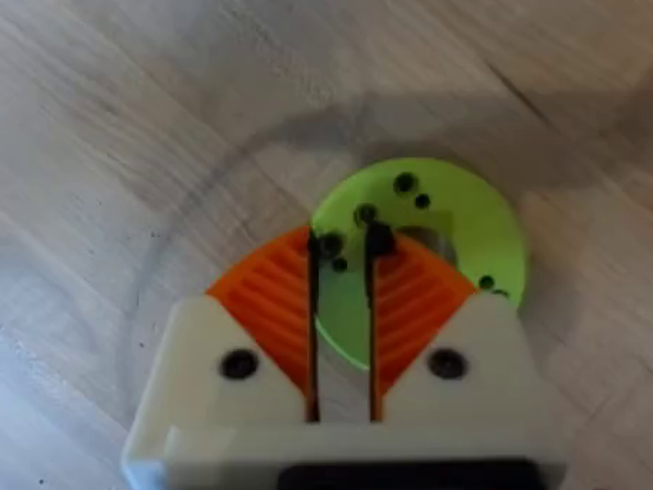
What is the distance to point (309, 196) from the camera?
227mm

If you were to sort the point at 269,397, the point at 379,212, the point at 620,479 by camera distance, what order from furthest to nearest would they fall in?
the point at 620,479, the point at 379,212, the point at 269,397

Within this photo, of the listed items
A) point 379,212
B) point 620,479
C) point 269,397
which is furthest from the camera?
point 620,479

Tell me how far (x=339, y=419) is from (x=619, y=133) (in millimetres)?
171

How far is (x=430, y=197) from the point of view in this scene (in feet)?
0.688

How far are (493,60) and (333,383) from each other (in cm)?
15.5

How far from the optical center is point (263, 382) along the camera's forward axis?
0.397ft

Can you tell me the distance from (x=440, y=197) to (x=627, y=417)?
129 millimetres

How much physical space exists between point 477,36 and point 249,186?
11.4 cm

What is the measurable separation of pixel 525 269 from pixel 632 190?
5.6 centimetres

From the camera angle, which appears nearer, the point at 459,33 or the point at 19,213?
the point at 459,33

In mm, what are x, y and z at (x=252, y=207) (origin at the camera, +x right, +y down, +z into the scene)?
(-32, -16, 229)

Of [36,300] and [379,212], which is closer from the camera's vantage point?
[379,212]

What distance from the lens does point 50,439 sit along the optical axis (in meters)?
0.250

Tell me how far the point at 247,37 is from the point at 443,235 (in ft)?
0.383

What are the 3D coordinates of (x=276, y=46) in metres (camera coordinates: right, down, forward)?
(-0.021, -0.084, 0.220)

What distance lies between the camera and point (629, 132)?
21.4 cm

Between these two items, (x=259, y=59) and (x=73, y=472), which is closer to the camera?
(x=259, y=59)

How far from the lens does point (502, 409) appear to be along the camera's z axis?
0.366 feet

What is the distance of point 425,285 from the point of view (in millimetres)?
167

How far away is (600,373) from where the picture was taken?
227 millimetres

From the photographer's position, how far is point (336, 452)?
3.85 inches

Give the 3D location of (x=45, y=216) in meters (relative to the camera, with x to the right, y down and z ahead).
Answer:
(-0.127, -0.013, 0.236)
